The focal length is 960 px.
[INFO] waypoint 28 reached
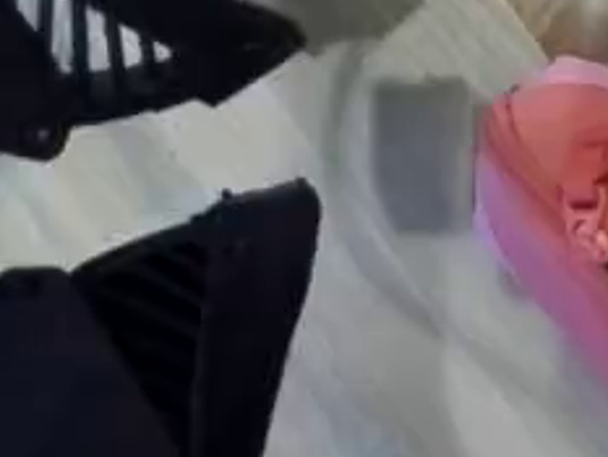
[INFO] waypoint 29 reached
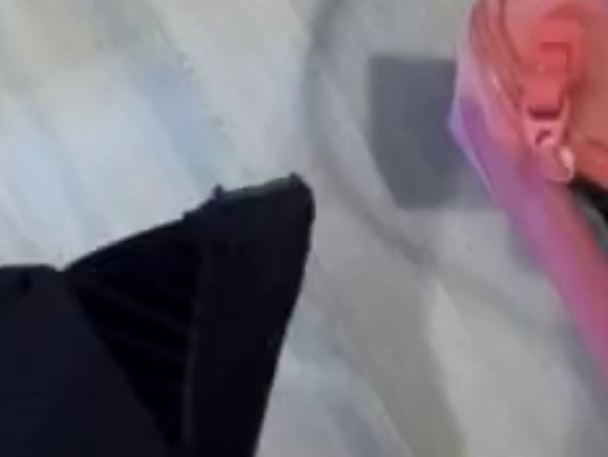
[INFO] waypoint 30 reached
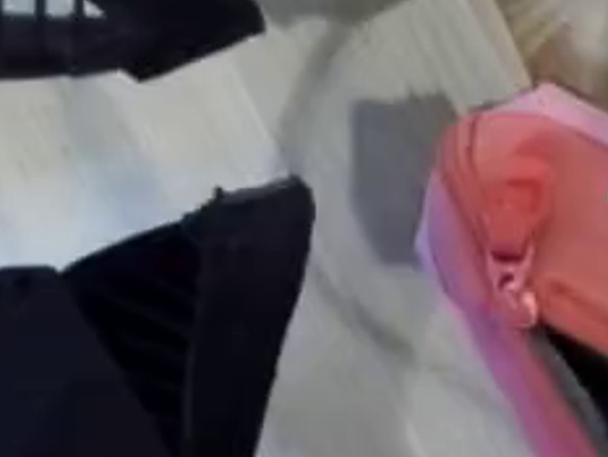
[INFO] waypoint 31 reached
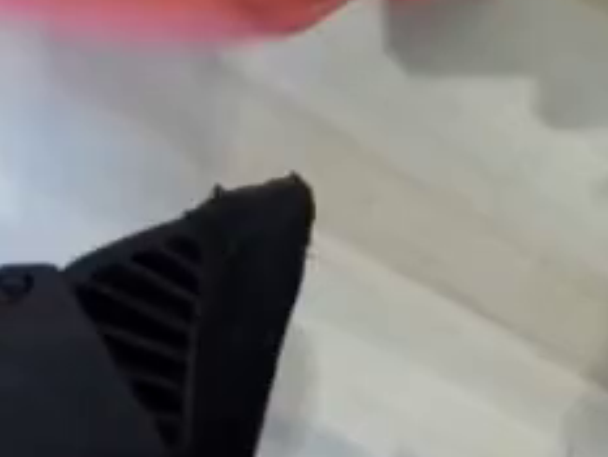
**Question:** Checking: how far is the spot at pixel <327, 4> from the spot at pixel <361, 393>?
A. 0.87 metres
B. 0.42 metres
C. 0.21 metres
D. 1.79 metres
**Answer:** C

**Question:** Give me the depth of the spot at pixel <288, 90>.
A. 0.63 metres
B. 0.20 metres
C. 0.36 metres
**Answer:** C

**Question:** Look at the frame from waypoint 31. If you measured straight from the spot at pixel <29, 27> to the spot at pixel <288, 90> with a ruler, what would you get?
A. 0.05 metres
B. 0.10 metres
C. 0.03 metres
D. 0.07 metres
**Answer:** B

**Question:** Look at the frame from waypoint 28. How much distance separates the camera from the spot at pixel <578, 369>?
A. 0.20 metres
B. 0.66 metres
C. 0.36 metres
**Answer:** C

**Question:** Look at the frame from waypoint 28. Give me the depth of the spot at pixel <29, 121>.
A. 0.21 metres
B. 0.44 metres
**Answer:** A

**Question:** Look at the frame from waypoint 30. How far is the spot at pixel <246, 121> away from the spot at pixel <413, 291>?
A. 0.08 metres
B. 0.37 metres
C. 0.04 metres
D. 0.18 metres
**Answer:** A

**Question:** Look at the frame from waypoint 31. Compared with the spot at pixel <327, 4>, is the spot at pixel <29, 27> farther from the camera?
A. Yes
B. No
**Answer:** A

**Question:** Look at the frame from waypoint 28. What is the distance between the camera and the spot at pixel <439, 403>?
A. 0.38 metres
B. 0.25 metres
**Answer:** A

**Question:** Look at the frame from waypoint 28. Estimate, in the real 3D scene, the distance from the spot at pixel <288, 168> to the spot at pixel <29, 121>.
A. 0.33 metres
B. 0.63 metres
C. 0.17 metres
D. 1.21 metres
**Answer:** C

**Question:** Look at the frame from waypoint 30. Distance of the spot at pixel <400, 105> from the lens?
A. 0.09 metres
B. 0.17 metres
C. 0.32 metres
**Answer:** C

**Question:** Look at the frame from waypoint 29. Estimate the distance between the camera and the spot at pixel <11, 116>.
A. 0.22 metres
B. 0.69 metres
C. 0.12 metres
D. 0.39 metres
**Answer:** D

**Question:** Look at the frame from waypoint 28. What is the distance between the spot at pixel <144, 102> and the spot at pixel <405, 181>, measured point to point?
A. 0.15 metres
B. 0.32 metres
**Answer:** A

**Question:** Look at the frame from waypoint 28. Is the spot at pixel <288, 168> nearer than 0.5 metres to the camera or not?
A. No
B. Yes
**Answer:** B

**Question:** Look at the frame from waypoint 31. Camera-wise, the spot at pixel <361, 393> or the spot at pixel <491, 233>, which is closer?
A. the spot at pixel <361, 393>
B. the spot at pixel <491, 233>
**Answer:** B

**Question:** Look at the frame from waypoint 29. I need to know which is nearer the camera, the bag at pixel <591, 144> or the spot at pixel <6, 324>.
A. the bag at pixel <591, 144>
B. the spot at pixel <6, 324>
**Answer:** B

